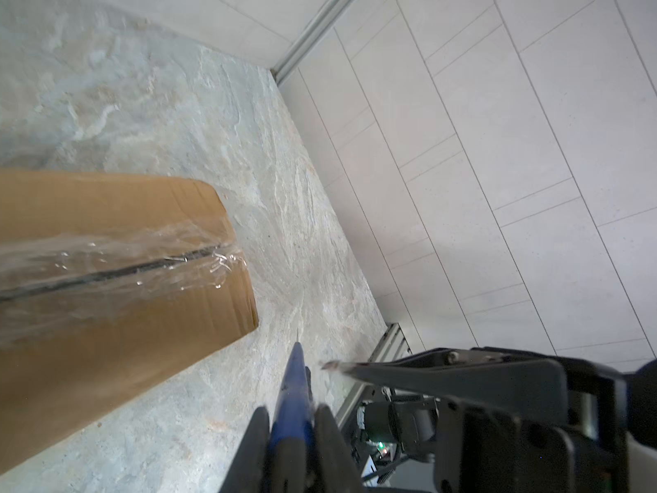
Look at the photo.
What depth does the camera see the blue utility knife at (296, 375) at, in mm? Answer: 106 mm
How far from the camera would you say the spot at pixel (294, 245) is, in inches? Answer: 21.7 in
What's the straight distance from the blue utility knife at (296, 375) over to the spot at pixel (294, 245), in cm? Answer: 45.2 cm
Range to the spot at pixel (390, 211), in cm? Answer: 75.4 cm
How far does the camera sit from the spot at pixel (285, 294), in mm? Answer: 481 mm
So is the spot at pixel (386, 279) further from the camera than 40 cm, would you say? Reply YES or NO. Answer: YES
